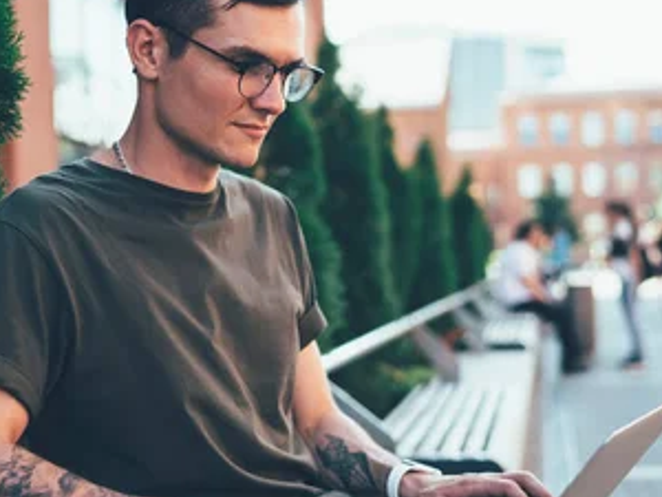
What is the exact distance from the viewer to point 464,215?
1895 centimetres

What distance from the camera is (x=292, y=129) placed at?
8.18 m

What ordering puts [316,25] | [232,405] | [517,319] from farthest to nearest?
[316,25] > [517,319] > [232,405]

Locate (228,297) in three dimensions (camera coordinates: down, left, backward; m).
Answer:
(0.09, 0.20, -2.33)

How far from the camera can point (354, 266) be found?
33.3ft

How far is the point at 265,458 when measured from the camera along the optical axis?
2.31 m

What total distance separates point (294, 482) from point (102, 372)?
19.4 inches

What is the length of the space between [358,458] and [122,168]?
2.65 feet

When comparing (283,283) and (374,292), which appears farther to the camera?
(374,292)

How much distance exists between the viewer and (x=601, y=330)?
21.7 meters

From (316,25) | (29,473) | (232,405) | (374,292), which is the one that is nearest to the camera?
(29,473)

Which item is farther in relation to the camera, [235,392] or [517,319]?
[517,319]

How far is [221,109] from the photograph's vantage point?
2354mm

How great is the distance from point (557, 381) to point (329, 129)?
4.81 metres

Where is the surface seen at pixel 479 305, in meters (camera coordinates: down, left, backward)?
(0.72, -1.87, -15.24)

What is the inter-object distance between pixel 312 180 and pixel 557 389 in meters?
5.43

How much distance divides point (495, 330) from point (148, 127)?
32.3 feet

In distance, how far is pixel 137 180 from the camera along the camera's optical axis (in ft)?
7.55

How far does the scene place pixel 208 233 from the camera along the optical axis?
237 centimetres

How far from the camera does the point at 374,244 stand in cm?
1020

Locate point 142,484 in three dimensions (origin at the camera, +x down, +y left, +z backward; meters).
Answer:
(0.42, 0.33, -2.14)

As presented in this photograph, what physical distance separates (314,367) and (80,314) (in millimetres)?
797
